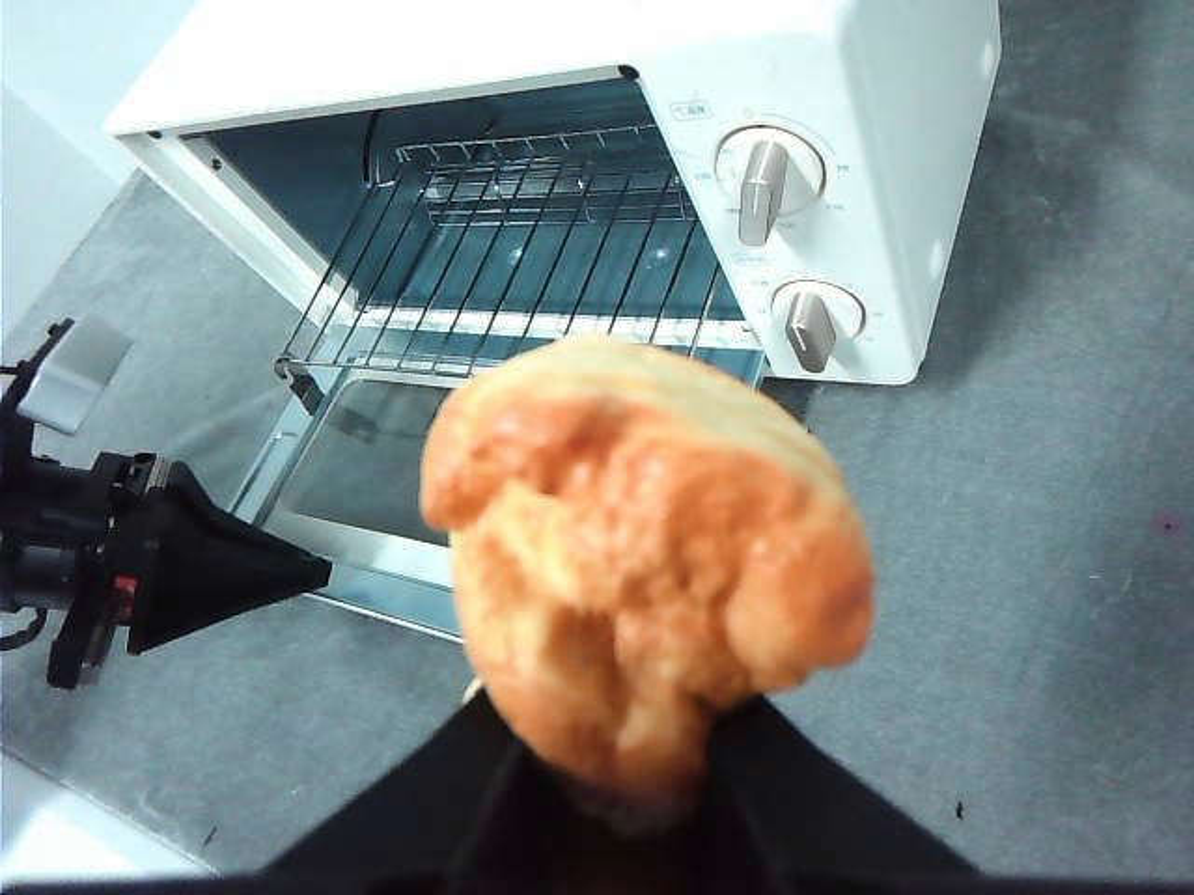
> How wide is the bread, so I know how far to open the claw?
around 45mm
